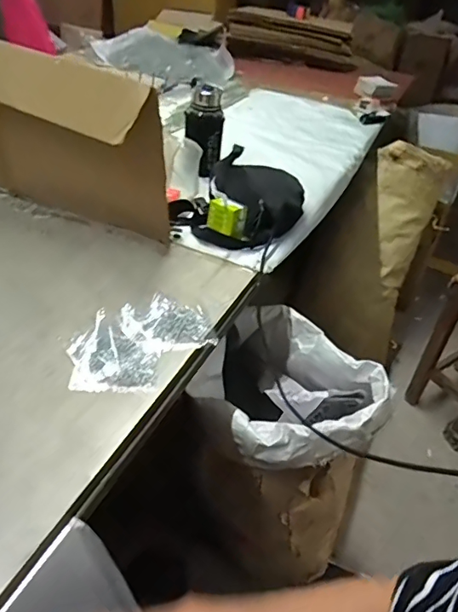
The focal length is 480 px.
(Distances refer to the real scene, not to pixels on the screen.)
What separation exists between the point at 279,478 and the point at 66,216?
593 mm

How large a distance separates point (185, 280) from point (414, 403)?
1.205 metres

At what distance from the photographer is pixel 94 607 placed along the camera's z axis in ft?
1.368

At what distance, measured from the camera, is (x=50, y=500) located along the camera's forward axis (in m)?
0.452

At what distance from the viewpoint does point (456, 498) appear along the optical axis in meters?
1.358

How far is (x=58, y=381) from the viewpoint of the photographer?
56.0cm

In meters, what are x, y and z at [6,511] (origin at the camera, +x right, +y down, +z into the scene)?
(-0.205, 0.189, 0.438)

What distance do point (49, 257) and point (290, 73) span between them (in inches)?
79.67

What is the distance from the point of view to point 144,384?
561 mm

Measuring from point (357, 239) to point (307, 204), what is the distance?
59.1 centimetres

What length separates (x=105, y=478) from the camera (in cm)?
48.5

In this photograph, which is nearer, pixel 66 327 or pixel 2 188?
pixel 66 327

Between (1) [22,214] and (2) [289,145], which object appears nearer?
(1) [22,214]

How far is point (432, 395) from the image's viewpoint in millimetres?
1613

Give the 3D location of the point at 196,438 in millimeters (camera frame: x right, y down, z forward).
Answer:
(-61, 247, 888)

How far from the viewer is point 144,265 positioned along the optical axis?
77.7cm

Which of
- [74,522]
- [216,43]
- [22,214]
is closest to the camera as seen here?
[74,522]

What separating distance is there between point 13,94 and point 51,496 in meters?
0.612

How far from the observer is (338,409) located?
80.9 centimetres

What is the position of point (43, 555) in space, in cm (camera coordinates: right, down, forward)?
(-16.2, 21.8, 41.7)

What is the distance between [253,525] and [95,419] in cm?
52.6

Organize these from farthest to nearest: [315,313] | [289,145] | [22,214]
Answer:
1. [315,313]
2. [289,145]
3. [22,214]

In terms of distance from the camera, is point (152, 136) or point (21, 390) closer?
point (21, 390)
